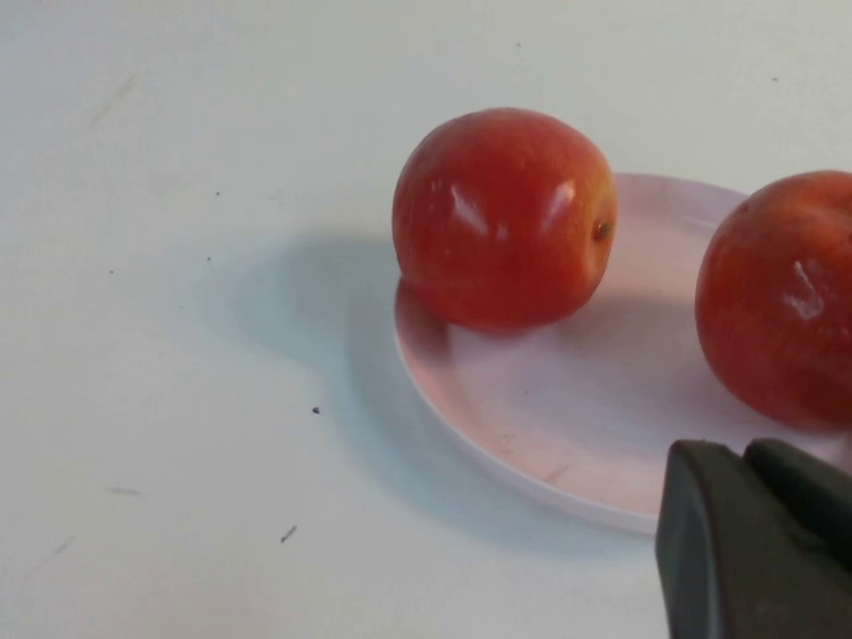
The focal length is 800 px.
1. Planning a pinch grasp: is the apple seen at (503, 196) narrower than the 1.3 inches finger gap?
No
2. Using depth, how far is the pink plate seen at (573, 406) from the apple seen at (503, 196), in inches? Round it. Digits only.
3
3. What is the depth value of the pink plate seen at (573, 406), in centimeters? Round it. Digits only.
28
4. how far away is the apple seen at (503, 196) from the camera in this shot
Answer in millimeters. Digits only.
249
